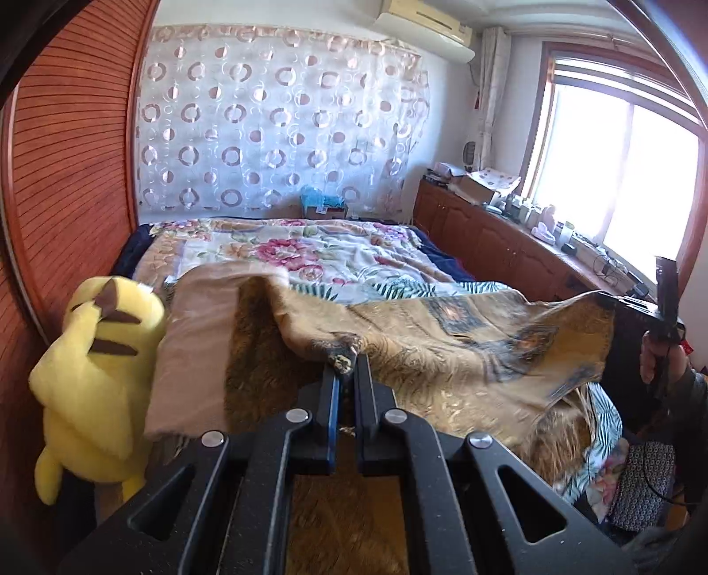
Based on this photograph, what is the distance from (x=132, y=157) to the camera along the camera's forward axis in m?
0.697

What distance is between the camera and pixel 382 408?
0.087m

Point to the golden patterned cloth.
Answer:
(465,345)

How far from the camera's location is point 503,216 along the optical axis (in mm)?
1648

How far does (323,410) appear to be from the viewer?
8.3cm

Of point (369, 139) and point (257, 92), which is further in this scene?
point (369, 139)

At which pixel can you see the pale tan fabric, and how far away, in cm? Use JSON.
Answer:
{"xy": [195, 336], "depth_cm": 28.0}

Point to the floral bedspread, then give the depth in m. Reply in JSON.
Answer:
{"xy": [310, 252], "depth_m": 1.134}

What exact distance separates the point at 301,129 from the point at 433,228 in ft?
4.298

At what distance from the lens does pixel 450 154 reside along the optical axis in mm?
2132

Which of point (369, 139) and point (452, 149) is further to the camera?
point (452, 149)

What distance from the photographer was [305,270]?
1.016m

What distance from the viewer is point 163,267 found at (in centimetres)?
73.4

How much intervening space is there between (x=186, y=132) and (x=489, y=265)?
2252 millimetres

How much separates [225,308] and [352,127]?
76.42 inches

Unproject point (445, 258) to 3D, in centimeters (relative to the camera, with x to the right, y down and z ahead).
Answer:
(52.3, -21.0, 138.9)

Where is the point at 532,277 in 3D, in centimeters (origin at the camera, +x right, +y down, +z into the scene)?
(112.1, -13.0, 139.2)

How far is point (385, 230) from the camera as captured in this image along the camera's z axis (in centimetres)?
150.9

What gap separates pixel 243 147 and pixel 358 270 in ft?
4.235

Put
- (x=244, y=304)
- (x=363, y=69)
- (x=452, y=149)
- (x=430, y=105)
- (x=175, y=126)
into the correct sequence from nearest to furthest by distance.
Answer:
(x=244, y=304), (x=175, y=126), (x=363, y=69), (x=430, y=105), (x=452, y=149)

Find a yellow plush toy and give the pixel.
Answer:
(93,354)
